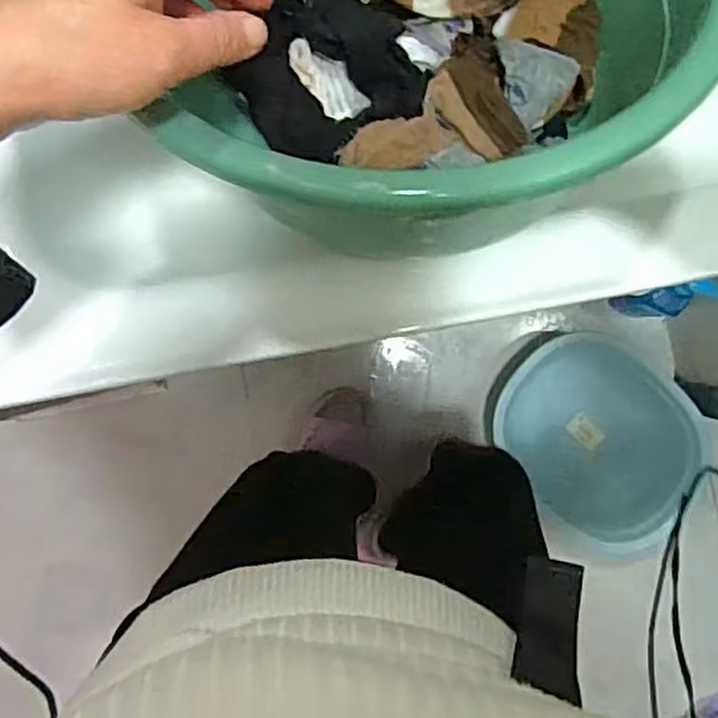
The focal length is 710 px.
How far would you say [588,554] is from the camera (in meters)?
1.166

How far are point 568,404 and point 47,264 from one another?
1012 millimetres

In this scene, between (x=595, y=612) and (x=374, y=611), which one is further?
(x=595, y=612)

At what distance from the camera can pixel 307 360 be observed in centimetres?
131.2

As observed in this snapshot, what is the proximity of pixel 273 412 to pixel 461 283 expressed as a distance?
86.0cm

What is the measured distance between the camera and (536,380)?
4.168ft

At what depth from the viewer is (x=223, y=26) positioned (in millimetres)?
288

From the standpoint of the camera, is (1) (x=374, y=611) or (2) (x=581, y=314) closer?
(1) (x=374, y=611)

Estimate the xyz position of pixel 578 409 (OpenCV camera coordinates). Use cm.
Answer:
(40.3, 8.4, 131.2)

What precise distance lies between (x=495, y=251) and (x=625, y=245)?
0.299 feet

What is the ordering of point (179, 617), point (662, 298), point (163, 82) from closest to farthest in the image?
1. point (163, 82)
2. point (179, 617)
3. point (662, 298)

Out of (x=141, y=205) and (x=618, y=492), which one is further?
(x=618, y=492)

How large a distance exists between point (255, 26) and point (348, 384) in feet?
3.373

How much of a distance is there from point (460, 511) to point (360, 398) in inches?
10.28

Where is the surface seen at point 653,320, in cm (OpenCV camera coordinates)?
(53.7, -7.5, 128.1)

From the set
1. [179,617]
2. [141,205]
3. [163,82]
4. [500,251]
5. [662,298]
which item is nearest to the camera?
[163,82]

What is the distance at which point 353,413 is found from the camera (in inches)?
51.63

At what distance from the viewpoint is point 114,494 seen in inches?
50.96

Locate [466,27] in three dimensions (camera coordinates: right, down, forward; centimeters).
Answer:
(8.0, -24.7, 50.1)

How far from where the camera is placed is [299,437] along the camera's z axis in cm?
131.0

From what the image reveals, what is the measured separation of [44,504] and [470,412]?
755 mm

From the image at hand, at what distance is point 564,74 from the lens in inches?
17.71

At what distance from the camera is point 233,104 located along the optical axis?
1.669 ft
